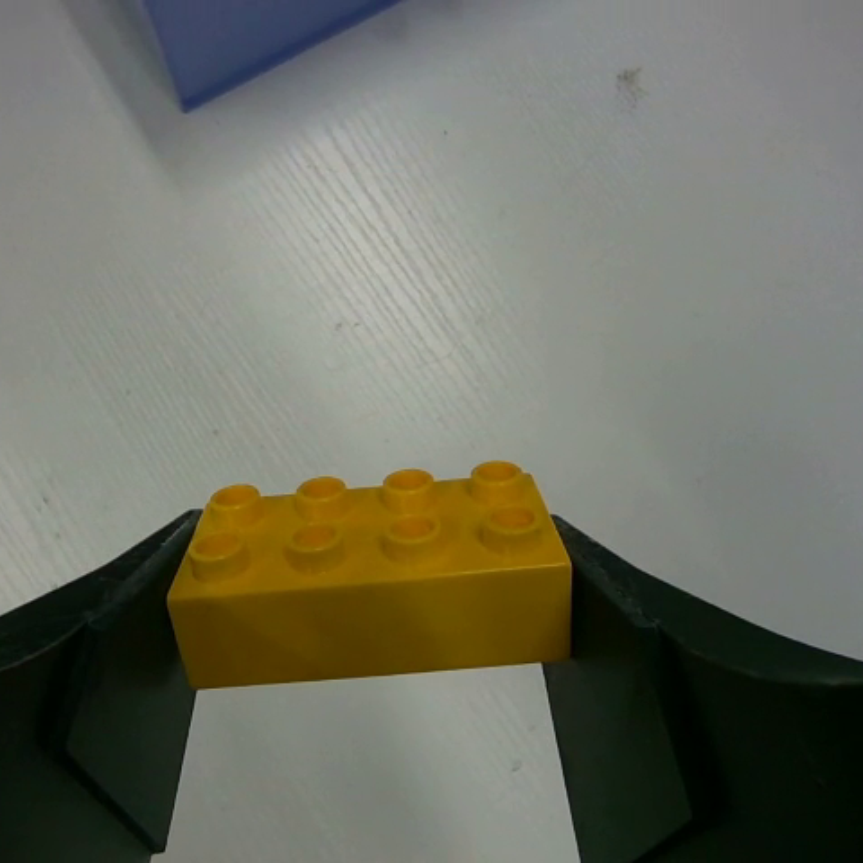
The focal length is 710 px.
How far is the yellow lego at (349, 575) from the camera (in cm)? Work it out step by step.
Physical size ≈ 6.3 cm
Edge pixels: (172, 590), (566, 558)
Size in pixels = sqrt((566 - 172)^2 + (590 - 558)^2) = 395 px
Distance = focal length * physical size / size in pixels = 710 * 6.3 / 395 = 11.3 cm
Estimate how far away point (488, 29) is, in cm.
32.3
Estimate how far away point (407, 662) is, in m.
0.112
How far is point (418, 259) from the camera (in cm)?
30.8
